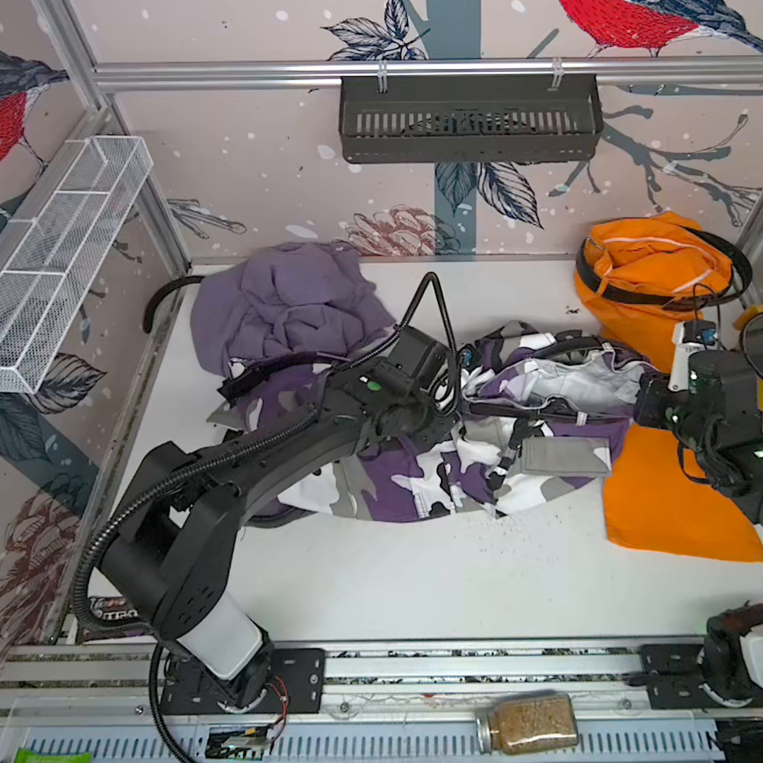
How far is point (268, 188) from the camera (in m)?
1.153
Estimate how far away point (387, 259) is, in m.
1.276
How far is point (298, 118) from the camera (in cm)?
102.6
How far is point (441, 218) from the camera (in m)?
1.212
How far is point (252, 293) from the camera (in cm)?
109.9
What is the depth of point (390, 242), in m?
1.253
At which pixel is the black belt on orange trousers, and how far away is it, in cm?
(715, 297), 112.8 cm
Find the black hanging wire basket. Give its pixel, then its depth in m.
(383, 120), 0.958 m
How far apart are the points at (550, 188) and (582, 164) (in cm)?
7.8
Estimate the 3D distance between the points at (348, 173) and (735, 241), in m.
0.819
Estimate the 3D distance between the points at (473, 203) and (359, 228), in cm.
24.3
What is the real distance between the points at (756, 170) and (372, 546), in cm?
97.2
